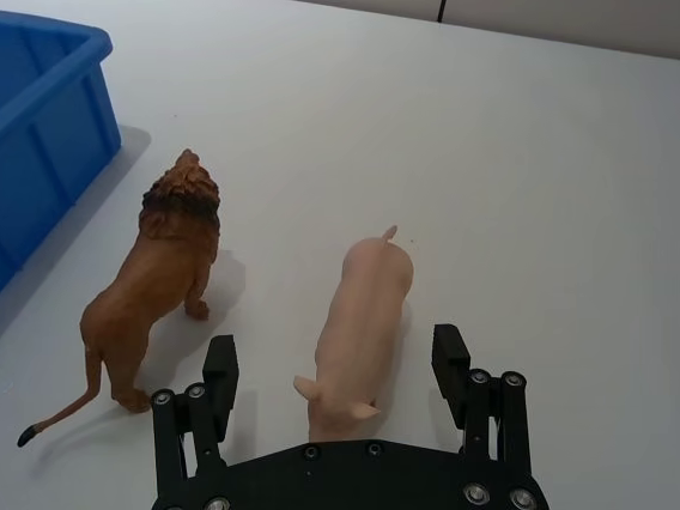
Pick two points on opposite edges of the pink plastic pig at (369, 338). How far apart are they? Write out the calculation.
Real size: about 3.0 cm
Edge pixels: (325, 325), (396, 347)
Apparent size = sqrt((396 - 325)^2 + (347 - 325)^2) = 74 px
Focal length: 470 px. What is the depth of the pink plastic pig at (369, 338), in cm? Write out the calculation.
Distance = focal length * real size / apparent size = 470 * 3.0 / 74 = 19.1 cm
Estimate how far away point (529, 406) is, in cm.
20.4
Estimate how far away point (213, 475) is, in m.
0.106
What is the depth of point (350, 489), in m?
0.101
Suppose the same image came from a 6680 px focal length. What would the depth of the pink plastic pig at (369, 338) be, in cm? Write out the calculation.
Distance = focal length * real size / apparent size = 6680 * 3.0 / 74 = 270.8 cm
